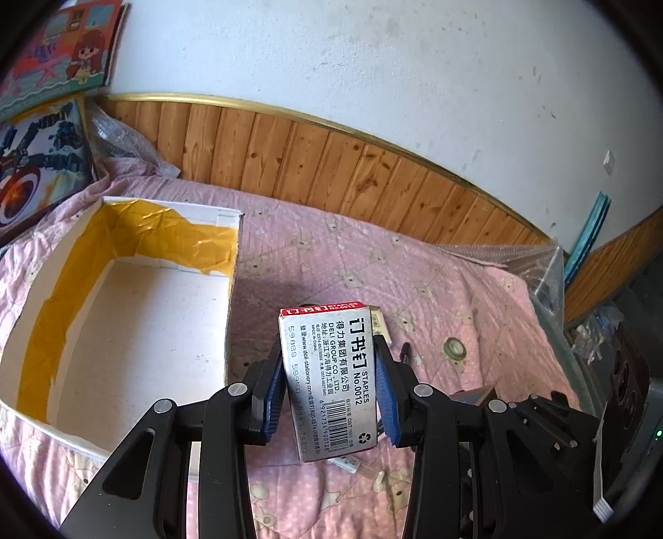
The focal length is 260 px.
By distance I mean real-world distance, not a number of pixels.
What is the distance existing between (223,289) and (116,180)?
1.473 feet

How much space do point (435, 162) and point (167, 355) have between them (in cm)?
70.2

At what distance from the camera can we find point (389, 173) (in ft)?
1.991

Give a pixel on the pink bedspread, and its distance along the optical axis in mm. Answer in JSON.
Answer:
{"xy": [435, 290], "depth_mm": 555}

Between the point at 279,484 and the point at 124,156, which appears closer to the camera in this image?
the point at 279,484

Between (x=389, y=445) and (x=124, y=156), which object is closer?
(x=389, y=445)

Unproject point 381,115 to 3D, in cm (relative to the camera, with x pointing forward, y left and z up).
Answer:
(51.4, -12.7, 37.7)

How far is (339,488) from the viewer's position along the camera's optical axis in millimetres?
202

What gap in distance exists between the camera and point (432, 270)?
624 mm

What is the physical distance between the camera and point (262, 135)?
0.535 meters

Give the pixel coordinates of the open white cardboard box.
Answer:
(227,286)

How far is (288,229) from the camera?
1.793 ft

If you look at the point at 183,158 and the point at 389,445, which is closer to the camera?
the point at 389,445

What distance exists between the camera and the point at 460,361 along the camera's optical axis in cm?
40.7

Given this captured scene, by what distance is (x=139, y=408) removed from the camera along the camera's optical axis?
0.630ft

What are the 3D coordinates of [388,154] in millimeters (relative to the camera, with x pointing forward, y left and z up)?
(572, -151, 298)

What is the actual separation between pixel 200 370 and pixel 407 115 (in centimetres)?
65.4

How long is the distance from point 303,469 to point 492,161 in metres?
0.809

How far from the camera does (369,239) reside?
2.075ft
